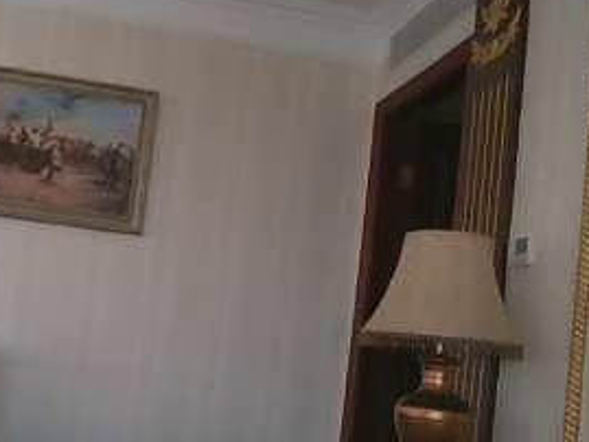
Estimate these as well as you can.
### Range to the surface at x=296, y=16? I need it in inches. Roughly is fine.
Around 150 in.

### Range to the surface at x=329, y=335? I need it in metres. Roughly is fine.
Around 3.66 m.

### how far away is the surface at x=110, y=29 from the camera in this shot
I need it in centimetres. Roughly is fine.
Around 358 cm.

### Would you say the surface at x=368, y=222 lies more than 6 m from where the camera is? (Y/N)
N.

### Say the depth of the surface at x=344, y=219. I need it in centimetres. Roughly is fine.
Around 375 cm.

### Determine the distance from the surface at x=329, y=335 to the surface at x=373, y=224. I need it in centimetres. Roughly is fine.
Around 50 cm.

